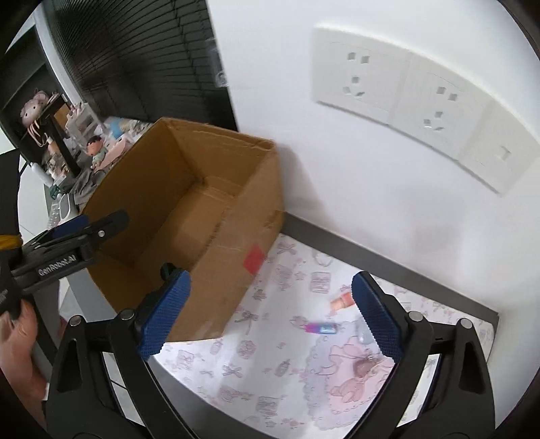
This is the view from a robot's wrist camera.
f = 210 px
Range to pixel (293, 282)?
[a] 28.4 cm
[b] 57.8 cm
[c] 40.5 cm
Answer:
[c]
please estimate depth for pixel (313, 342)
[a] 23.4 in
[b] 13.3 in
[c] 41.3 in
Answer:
[b]
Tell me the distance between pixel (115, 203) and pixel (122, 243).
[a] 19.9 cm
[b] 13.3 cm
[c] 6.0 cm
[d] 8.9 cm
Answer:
[d]
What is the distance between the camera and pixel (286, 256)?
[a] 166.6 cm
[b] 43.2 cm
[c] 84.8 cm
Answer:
[b]
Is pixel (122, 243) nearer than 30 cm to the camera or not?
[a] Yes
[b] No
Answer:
[b]
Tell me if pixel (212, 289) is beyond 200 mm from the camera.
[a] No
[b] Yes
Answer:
[b]
